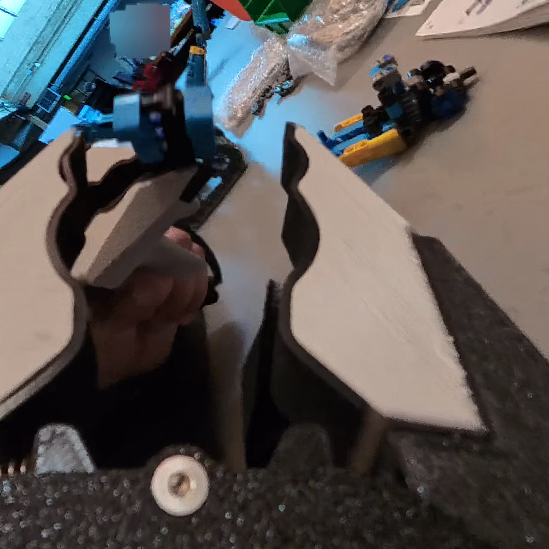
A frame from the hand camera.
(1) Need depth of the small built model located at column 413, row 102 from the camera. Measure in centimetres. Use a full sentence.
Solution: In this image, the depth of the small built model located at column 413, row 102 is roughly 27.4 centimetres.
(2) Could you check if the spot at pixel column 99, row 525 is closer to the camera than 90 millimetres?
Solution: Yes.
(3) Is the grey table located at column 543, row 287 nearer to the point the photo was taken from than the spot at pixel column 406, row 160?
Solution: Yes.
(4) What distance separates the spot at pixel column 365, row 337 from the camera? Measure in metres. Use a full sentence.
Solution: Relative to the camera, the spot at pixel column 365, row 337 sits at a depth of 0.079 metres.
